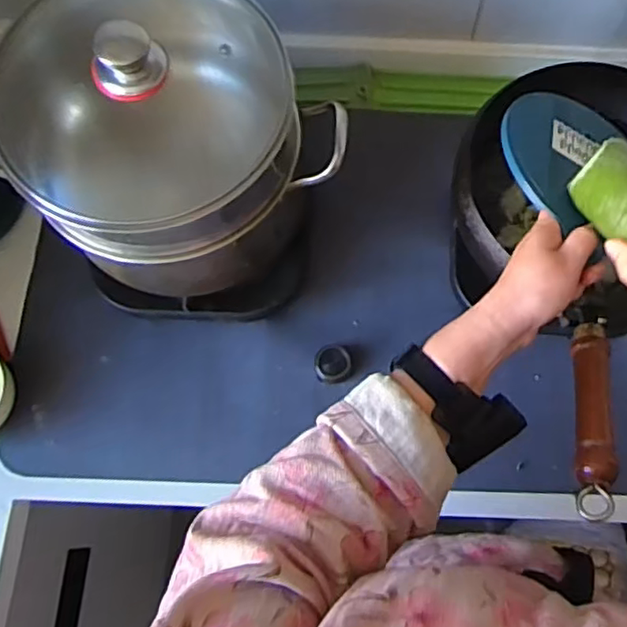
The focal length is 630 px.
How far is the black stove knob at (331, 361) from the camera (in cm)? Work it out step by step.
Edge pixels: (334, 344), (334, 383)
Physical span ≈ 4.5 cm
Span in pixels = 383 - 344 = 39 px
Distance from the camera = focal length × physical span / span in pixels = 630 × 4.5 / 39 = 72.7 cm
